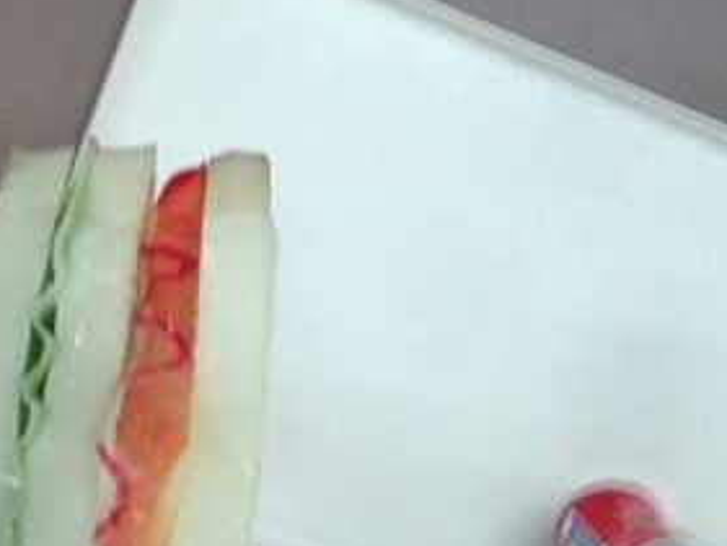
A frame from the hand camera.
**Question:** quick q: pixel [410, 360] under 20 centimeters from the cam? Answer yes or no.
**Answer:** No

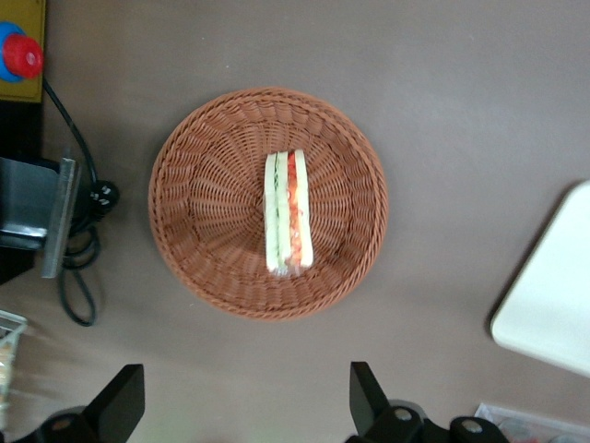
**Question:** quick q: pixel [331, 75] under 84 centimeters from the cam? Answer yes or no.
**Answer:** Yes

